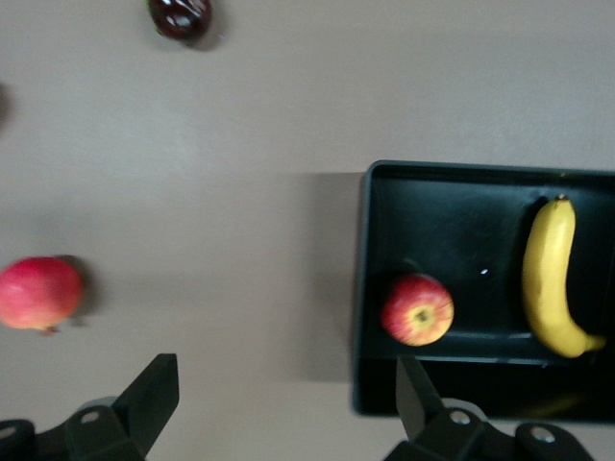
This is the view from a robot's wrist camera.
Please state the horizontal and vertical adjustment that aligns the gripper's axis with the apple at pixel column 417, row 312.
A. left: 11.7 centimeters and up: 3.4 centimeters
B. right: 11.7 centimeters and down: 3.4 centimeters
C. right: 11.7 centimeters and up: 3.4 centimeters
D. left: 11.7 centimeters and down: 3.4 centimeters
B
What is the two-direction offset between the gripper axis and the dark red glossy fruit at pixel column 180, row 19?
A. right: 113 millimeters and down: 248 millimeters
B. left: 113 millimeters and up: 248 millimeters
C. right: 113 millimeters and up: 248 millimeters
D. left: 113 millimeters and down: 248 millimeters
B
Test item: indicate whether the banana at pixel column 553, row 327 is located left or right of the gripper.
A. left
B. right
B
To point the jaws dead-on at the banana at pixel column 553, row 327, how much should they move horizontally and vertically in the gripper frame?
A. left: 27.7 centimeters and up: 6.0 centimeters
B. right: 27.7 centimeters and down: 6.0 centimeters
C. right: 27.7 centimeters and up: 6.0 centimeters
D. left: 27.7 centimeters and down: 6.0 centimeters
B
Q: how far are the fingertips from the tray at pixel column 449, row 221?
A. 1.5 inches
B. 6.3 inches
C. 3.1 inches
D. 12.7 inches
D
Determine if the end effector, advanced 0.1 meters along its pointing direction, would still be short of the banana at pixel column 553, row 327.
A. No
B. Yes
B
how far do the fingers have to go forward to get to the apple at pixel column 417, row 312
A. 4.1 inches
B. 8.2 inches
B
